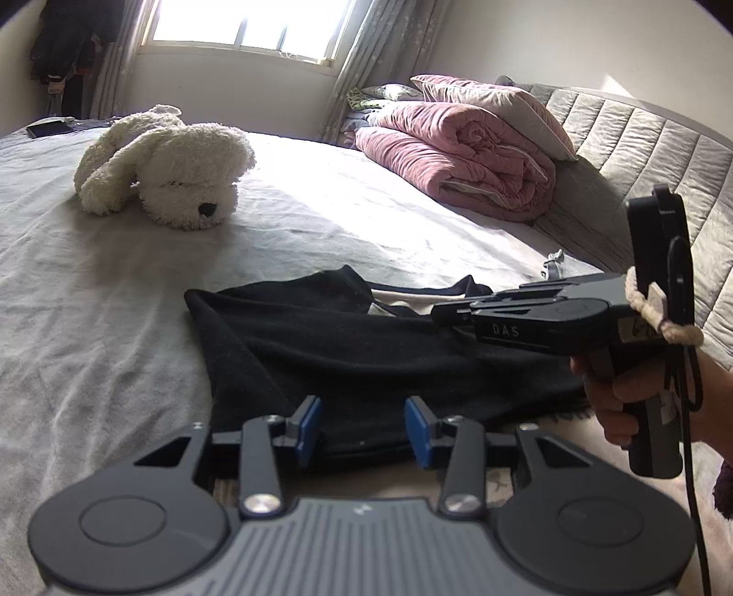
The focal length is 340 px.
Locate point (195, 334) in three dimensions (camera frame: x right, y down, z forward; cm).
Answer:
(-10.3, 0.7, 19.6)

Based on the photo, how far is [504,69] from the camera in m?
1.332

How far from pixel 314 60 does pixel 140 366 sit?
2.542 metres

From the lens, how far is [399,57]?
6.199 ft

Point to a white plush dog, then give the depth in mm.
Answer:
(170, 164), 278 mm

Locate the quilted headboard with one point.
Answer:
(642, 151)

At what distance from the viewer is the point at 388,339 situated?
9.30 inches

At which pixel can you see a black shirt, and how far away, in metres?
(348, 349), 0.215 metres

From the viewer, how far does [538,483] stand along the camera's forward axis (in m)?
0.061

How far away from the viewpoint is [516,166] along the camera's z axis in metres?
0.901

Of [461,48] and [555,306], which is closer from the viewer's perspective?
[555,306]

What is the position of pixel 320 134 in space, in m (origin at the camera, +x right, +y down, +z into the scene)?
(-0.276, -1.264, 2.040)

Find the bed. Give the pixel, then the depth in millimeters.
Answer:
[92, 297], 187 millimeters

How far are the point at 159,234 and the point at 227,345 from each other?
0.629 ft

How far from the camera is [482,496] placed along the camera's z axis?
63mm

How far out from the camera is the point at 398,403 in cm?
19.0

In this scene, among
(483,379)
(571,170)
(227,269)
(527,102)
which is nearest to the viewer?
(483,379)

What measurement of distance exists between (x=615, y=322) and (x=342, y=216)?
0.410 meters

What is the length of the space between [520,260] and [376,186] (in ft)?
1.263

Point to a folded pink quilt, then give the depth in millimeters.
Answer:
(463,151), 852 millimeters

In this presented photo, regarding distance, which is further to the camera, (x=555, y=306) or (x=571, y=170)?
(x=571, y=170)

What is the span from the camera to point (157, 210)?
11.63 inches
